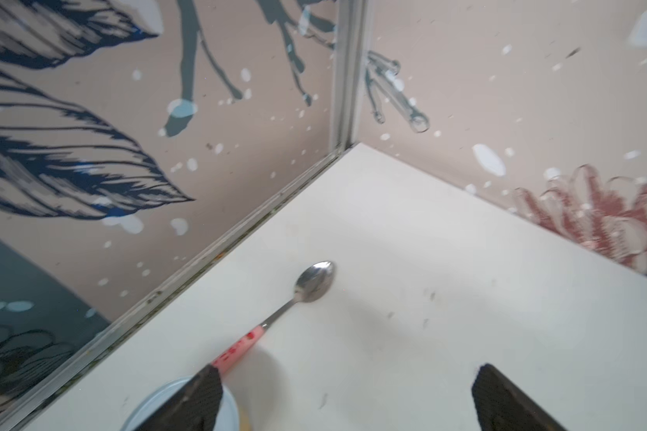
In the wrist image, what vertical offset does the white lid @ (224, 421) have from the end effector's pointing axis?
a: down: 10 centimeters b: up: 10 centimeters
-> a
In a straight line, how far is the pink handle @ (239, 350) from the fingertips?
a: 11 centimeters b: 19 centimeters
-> b
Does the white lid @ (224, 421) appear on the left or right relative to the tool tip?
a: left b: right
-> a
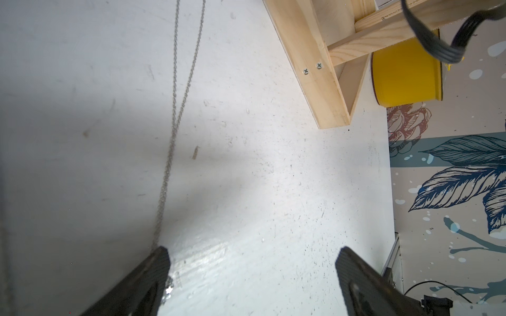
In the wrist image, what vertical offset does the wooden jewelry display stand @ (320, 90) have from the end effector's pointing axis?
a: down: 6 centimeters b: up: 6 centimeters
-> b
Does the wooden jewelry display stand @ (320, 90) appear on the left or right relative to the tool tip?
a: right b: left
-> a
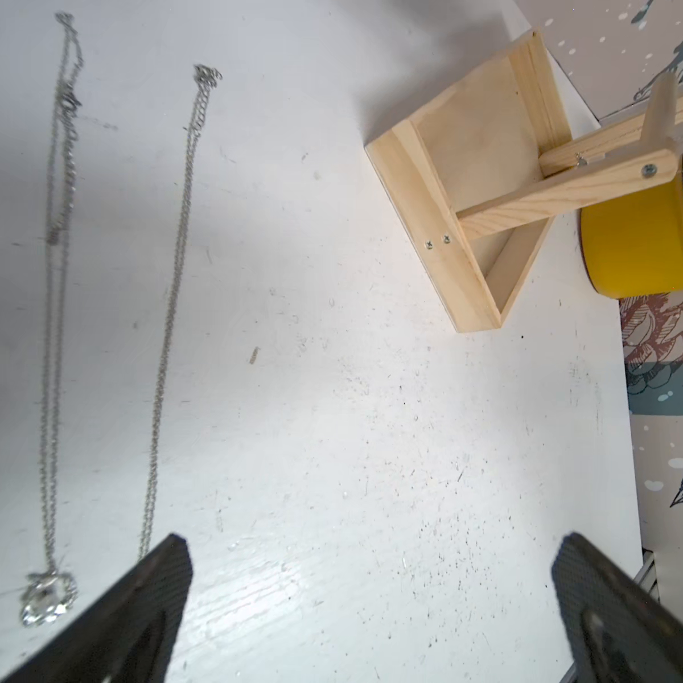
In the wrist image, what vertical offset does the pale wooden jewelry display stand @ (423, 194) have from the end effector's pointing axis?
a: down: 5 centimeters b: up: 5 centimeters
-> b
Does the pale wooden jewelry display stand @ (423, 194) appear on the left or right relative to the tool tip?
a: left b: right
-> b
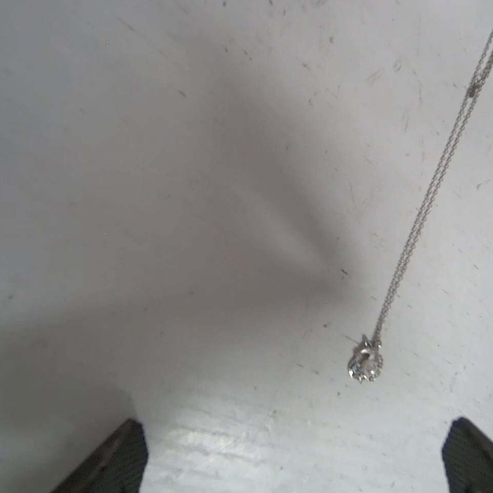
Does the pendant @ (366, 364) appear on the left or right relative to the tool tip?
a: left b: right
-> b
